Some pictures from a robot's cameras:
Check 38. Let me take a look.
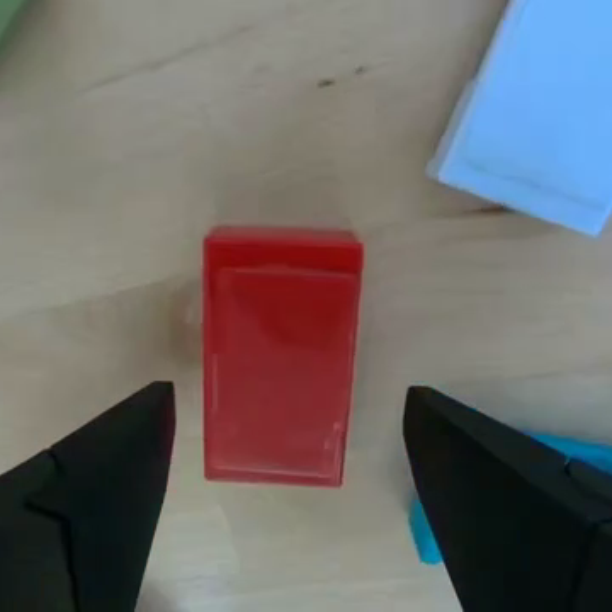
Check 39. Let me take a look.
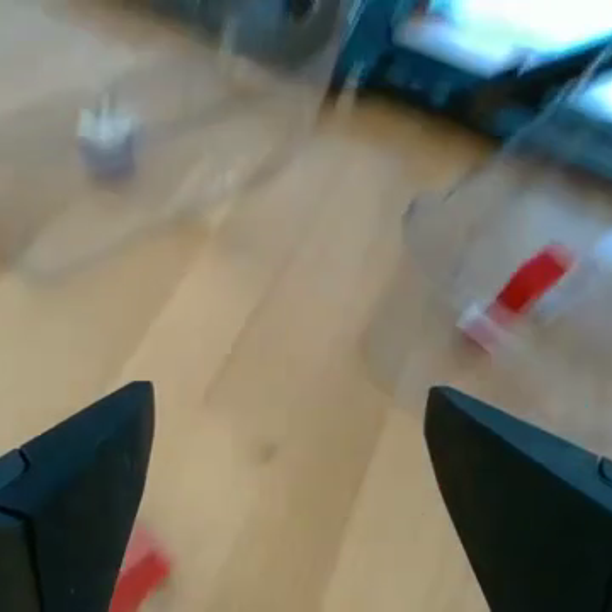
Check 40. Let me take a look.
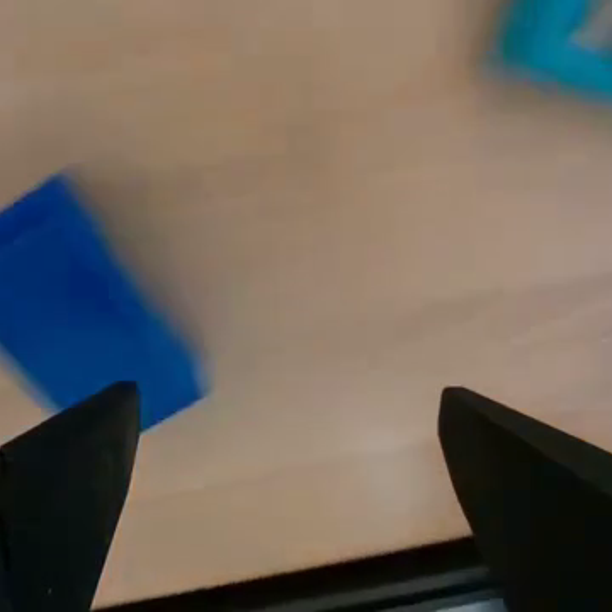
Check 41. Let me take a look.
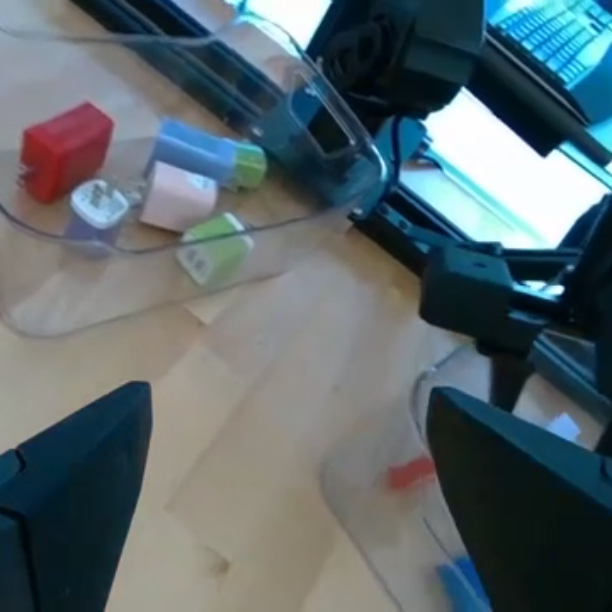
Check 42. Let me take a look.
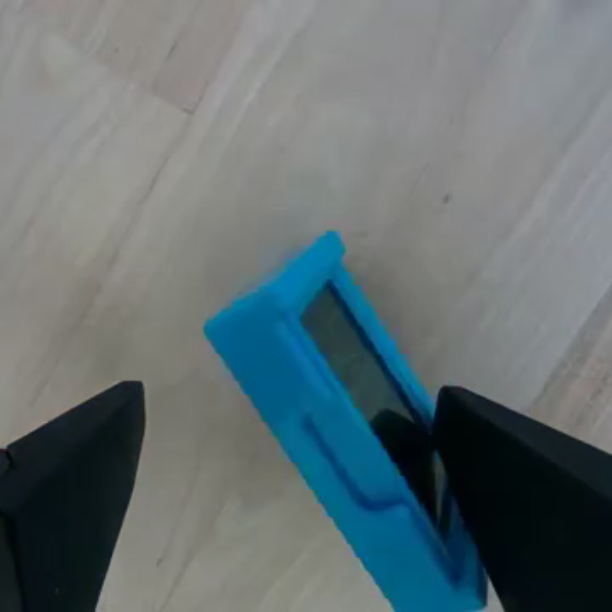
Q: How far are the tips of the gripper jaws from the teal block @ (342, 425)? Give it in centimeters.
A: 2.5
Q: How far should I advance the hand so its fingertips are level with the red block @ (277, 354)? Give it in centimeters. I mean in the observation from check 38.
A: 0.7
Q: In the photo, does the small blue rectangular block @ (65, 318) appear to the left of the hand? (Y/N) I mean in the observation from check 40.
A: Y
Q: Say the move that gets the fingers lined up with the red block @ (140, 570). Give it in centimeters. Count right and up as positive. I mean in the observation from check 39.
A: (-5.0, -12.1)
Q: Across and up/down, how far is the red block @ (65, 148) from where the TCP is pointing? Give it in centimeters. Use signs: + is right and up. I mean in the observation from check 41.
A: (-11.7, 3.4)
